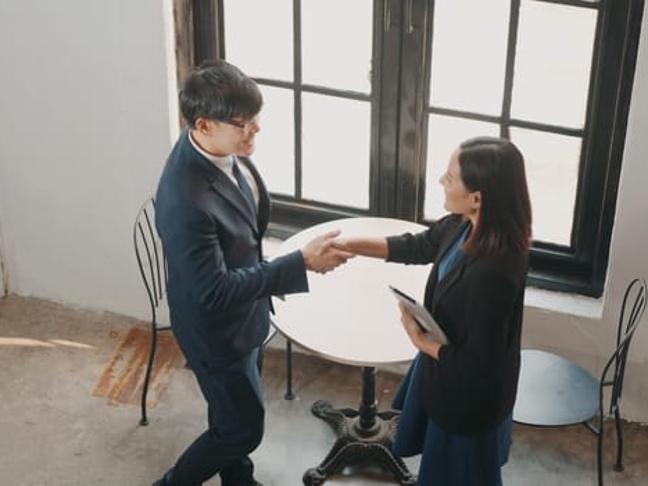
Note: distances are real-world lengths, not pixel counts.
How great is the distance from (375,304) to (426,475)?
24.8 inches

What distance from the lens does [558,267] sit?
4.56 meters

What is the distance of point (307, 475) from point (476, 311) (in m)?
1.39

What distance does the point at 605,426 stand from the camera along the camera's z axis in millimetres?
4634

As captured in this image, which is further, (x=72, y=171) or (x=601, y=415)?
(x=72, y=171)

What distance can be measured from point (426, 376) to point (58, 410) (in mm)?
1872

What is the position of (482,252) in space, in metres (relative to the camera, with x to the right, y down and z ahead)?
(0.44, 0.03, 3.21)

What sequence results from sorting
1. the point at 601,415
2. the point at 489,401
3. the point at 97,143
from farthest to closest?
the point at 97,143 > the point at 601,415 > the point at 489,401

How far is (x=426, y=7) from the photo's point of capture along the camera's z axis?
4244mm

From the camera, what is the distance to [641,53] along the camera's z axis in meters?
3.86

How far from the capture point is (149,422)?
15.3 feet

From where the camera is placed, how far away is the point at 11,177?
200 inches

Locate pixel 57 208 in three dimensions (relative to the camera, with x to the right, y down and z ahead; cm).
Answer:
(-120, -15, 510)

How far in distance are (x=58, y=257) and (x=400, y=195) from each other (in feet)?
5.45

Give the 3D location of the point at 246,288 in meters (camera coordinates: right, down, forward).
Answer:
(-0.24, 0.14, 3.53)

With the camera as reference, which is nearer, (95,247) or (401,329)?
(401,329)

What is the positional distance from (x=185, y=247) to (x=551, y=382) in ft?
4.85

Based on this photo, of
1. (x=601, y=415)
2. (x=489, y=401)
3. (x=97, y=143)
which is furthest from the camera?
(x=97, y=143)

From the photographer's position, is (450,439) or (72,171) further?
(72,171)

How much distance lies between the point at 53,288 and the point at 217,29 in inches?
60.7

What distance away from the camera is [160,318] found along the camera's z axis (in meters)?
5.19

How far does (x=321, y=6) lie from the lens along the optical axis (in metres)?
4.44

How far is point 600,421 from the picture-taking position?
13.8ft
